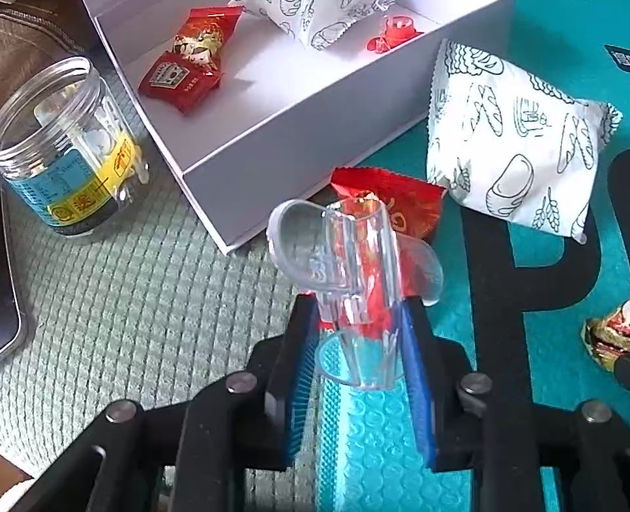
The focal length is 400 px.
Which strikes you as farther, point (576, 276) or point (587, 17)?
point (587, 17)

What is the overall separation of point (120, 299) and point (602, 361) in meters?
0.236

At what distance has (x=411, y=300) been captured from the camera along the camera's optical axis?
4.54 inches

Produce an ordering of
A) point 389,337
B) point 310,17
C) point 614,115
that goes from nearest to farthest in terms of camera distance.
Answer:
point 389,337
point 614,115
point 310,17

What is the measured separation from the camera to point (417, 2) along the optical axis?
25.9 cm

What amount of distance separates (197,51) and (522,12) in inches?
10.83

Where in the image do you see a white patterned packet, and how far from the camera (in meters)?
(516, 146), 0.160 meters

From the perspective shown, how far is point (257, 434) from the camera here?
0.076 metres

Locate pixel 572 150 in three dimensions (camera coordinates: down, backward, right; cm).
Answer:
(-4.6, -15.4, 11.9)

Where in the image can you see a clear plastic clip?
(353, 277)

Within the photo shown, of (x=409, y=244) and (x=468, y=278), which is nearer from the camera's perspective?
(x=409, y=244)

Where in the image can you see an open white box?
(306, 146)

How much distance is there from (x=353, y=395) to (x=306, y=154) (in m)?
0.109

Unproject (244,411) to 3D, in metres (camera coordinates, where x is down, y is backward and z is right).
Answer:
(0.032, -0.079, -0.015)

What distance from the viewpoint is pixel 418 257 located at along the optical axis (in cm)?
13.2

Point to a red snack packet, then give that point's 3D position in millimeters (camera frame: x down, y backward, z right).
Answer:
[405, 204], at (-22, -170, 39)

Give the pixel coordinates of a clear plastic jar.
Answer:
[66,152]

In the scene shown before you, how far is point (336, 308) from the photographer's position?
0.392 feet

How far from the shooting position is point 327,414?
0.159 meters

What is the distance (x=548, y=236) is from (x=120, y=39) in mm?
340

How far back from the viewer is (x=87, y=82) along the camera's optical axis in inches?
6.46

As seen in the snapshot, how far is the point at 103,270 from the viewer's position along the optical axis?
8.01 inches
